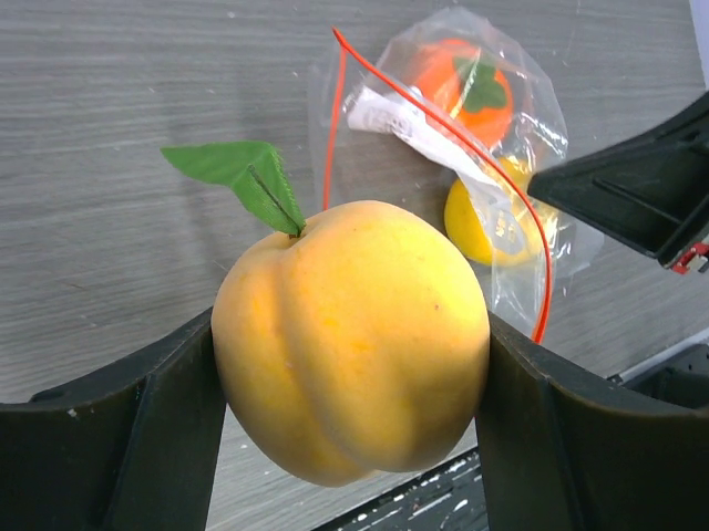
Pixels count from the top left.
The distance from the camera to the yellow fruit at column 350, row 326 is 94 millimeters.
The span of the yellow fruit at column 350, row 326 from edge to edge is 69 millimeters.
